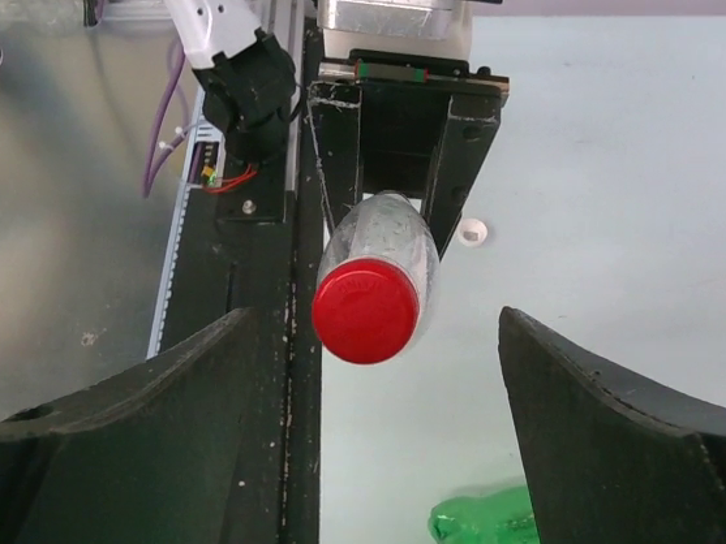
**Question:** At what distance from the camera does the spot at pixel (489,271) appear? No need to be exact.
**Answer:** Around 0.52m.

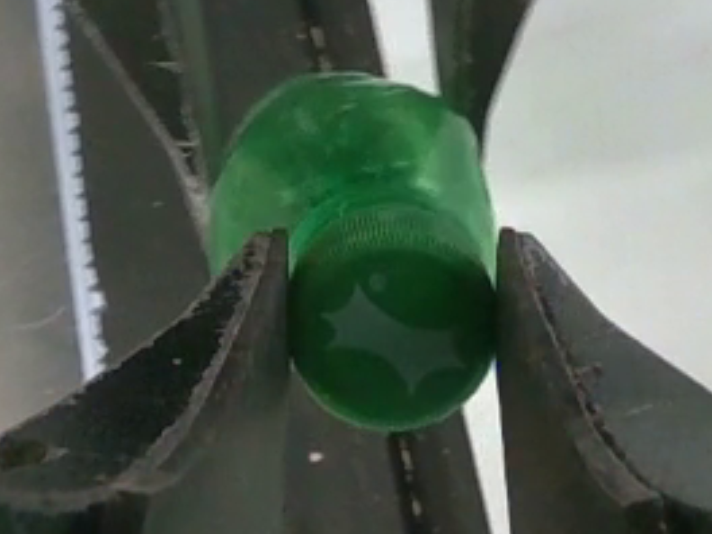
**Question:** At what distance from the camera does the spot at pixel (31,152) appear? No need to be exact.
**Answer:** Around 0.51m.

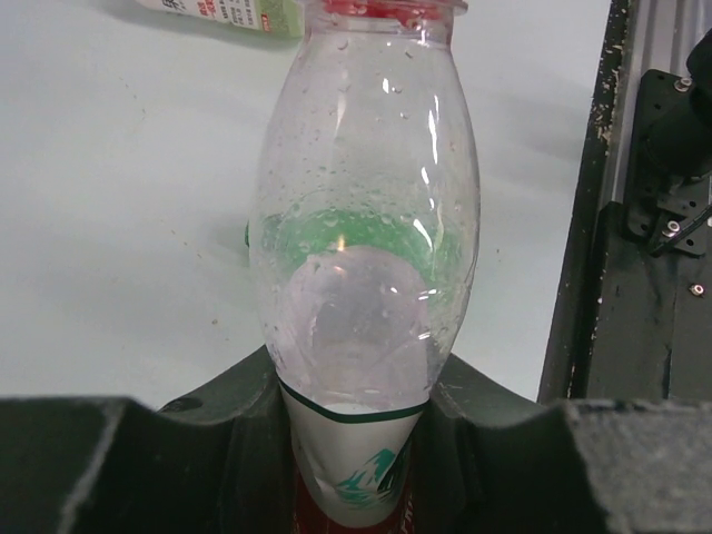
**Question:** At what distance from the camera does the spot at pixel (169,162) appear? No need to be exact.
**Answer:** Around 0.38m.

